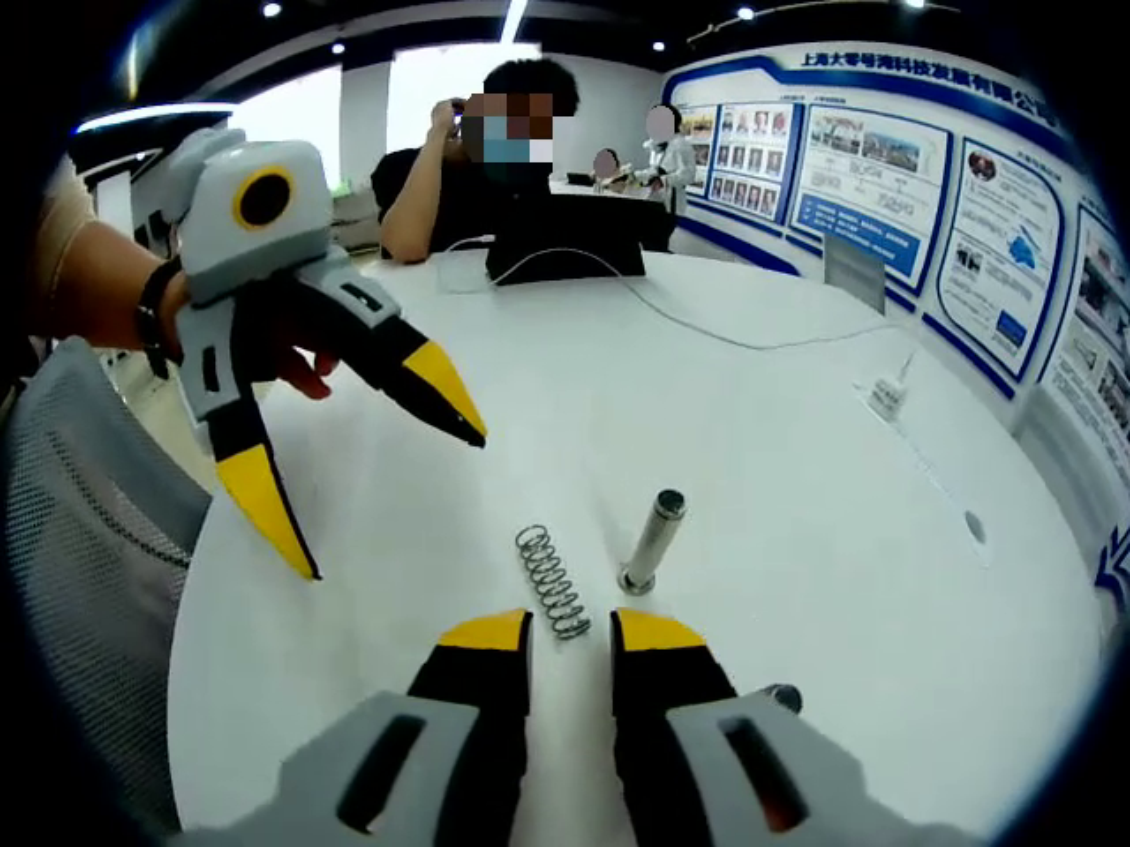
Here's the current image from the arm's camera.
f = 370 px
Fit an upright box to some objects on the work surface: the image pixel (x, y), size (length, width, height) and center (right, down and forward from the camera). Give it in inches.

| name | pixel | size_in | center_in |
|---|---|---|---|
| metal pin | [668, 510] | [0.5, 0.4, 2.3] | [1.3, 2.0, 5.3] |

